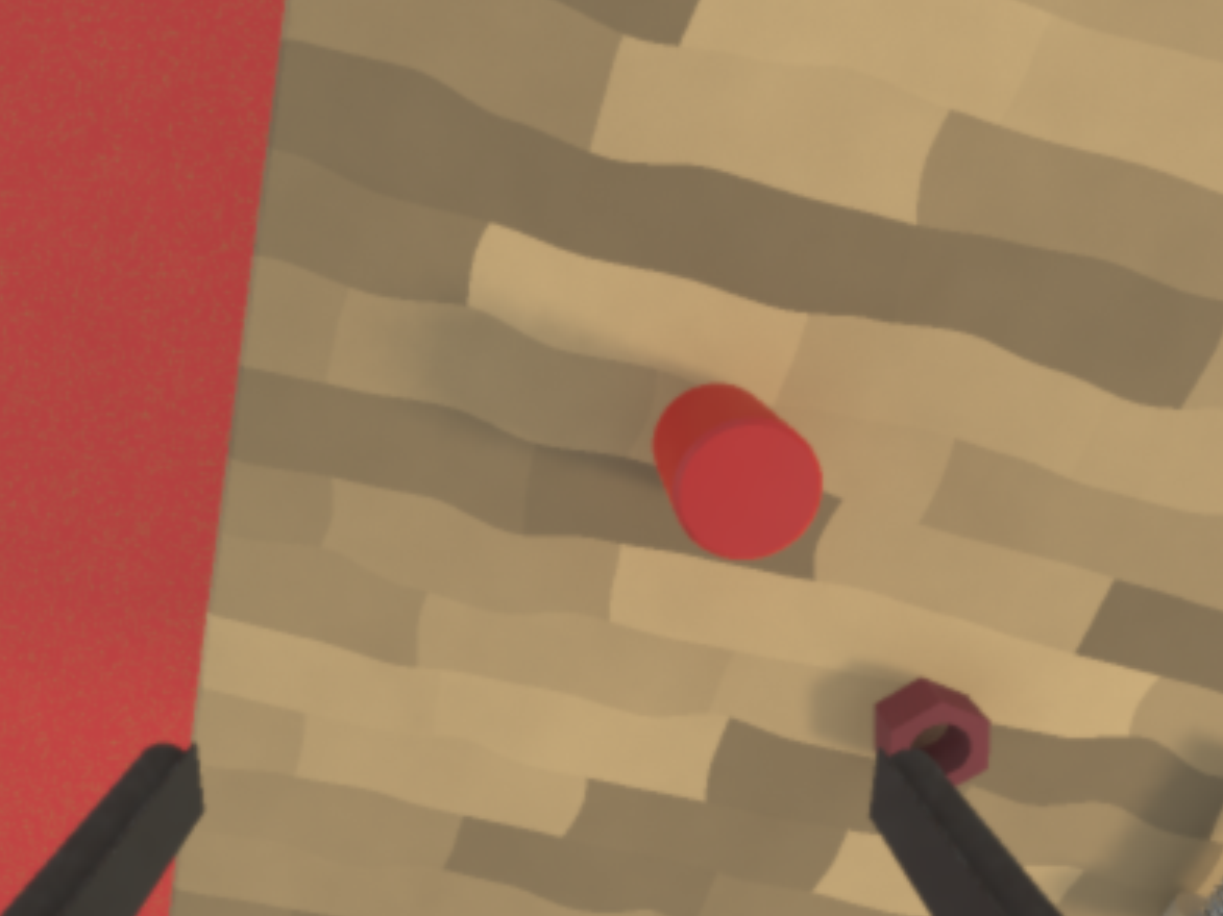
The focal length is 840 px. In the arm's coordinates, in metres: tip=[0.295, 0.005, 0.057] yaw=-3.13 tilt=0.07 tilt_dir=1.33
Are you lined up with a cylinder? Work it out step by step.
Cylinder: at (736, 473)
Spot straight below the gripper: (549, 478)
Offset right in the picture ≈ 0.037 m
Offset up in the picture ≈ 0.014 m
Picture right, in the arm's axes = (cos(yaw), sin(yaw)) = (cos(-3.13), sin(-3.13)) = (-1.000, -0.012)
Picture up, in the arm's axes = (-sin(yaw), cos(yaw)) = (0.012, -1.000)
Move = offset right * picture right + offset up * picture up = 0.037 * (-1.000, -0.012) + 0.014 * (0.012, -1.000) = (-0.037, -0.014) m
New position = tip + move = (0.295, 0.005) + (-0.037, -0.014) = (0.258, -0.009) m
Length of the move = sqrt((-0.037)^2 + (-0.014)^2) = 0.040 m
Lined up (within 0.02 m)? 0.040 >= 0.02, so no
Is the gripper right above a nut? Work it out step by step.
Nut: at (936, 708)
Spot straight below the gripper: (549, 478)
Offset right in the picture ≈ 0.101 m
Offset up in the picture ≈ -0.057 m
Picture right, in the arm's axes = (cos(yaw), sin(yaw)) = (cos(-3.13), sin(-3.13)) = (-1.000, -0.012)
Picture up, in the arm's axes = (-sin(yaw), cos(yaw)) = (0.012, -1.000)
Move = offset right * picture right + offset up * picture up = 0.101 * (-1.000, -0.012) + (-0.057) * (0.012, -1.000) = (-0.102, 0.056) m
New position = tip + move = (0.295, 0.005) + (-0.102, 0.056) = (0.193, 0.061) m
Length of the move = sqrt((-0.102)^2 + 0.056^2) = 0.116 m
Lined up (within 0.02 m)? 0.116 >= 0.02, so no
